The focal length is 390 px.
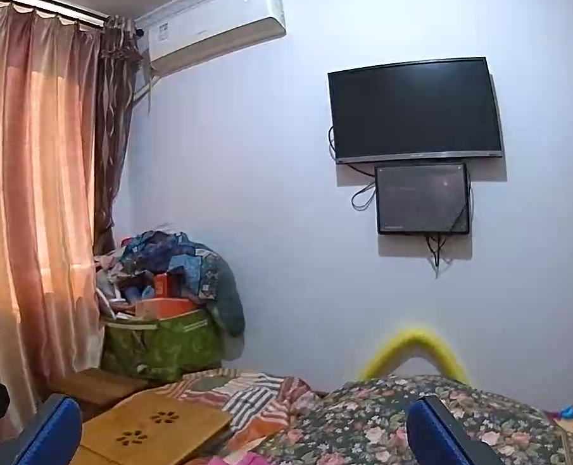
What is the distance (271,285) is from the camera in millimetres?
1924

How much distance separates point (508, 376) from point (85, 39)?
2.94m

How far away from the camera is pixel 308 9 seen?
181.7 centimetres

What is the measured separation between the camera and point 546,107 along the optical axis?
135.9 cm

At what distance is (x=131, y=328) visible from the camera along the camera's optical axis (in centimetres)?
170.8

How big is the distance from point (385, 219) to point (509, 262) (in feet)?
1.87

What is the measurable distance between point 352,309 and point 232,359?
739 mm

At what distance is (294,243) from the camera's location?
73.78 inches

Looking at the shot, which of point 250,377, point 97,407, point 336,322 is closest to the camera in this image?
point 97,407

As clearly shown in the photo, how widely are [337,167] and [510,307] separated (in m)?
0.98

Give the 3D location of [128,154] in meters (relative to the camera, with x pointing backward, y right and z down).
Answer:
(-2.359, -1.003, -0.530)

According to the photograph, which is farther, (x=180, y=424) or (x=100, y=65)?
(x=100, y=65)

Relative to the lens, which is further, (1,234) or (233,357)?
(233,357)

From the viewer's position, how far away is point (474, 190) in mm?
1518

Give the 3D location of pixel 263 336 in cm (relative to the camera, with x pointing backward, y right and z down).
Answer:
(-194.3, -11.3, 52.7)

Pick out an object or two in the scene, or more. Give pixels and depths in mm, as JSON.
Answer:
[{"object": "wooden lap desk", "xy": [140, 443], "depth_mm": 807}]

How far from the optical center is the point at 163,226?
214.2 centimetres

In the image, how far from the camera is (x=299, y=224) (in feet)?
6.11
